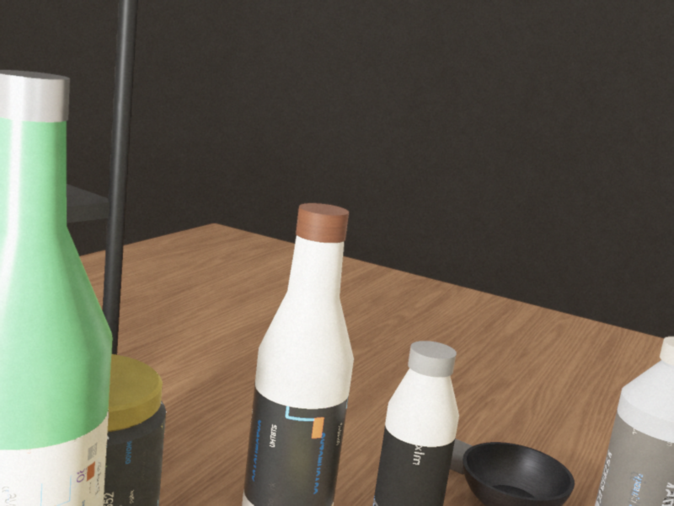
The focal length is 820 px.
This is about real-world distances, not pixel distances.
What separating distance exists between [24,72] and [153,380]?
0.199m

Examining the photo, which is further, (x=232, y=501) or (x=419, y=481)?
(x=232, y=501)

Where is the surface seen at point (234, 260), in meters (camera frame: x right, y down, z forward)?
(-0.148, 0.010, 1.184)

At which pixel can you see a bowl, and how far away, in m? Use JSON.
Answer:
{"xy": [516, 476], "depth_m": 0.659}

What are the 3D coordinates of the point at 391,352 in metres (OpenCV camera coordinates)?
(0.060, 0.111, 0.910)

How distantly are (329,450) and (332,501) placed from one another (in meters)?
0.043

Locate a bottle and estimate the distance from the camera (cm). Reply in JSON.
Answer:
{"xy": [419, 431], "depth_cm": 52.6}

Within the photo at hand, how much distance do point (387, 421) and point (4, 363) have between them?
28.0cm

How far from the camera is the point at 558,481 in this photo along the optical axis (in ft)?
2.091

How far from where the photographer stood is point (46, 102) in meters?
0.330

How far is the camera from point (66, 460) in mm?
355

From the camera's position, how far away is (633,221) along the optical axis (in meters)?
2.631

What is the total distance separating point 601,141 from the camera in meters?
2.559

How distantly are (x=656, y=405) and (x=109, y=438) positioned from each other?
14.62 inches

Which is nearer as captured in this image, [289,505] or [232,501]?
[289,505]

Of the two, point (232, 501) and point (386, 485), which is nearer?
point (386, 485)

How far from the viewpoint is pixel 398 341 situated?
3.105 ft

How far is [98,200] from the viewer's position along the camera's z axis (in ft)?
1.752

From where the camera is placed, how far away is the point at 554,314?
1.122 metres
